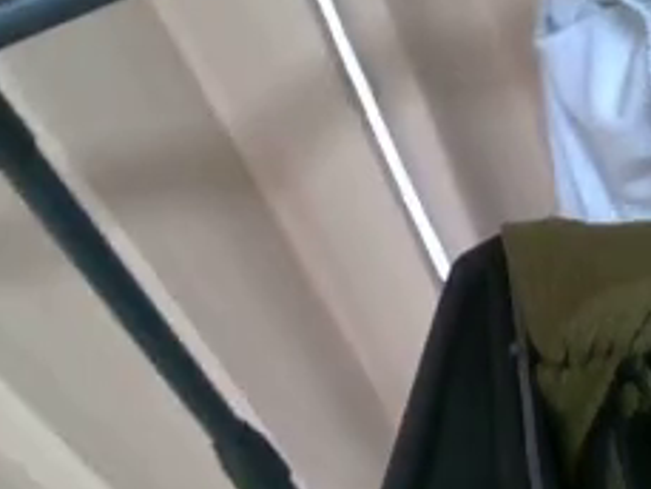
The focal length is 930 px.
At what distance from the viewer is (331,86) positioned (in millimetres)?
702

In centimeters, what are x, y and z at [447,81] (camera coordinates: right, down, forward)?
(9.3, -12.2, 70.0)

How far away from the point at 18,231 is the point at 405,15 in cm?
35.8

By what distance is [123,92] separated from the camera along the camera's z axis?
70.9cm

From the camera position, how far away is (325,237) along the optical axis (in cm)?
82.8

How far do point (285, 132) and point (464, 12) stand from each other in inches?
6.65

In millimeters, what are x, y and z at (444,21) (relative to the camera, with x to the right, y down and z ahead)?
(88, -161, 678)

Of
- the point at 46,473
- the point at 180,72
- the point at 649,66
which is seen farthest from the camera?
the point at 46,473

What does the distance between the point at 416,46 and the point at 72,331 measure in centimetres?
40.0

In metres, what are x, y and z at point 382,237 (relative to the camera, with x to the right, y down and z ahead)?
(0.050, -0.005, 0.806)

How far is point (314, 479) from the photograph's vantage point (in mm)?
995

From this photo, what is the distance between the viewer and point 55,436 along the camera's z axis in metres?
0.921

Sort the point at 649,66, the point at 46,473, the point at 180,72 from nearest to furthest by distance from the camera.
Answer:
the point at 649,66
the point at 180,72
the point at 46,473

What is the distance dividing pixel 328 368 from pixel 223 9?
39.6cm

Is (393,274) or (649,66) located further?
(393,274)

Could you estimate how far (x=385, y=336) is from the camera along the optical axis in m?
0.906

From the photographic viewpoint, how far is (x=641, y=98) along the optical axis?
0.487 m

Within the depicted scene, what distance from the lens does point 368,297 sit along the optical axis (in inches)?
34.29

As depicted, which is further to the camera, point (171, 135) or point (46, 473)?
point (46, 473)

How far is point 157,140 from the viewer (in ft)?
2.415

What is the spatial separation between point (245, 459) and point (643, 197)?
28.5 centimetres

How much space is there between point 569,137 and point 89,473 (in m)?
0.630

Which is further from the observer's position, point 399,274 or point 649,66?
point 399,274
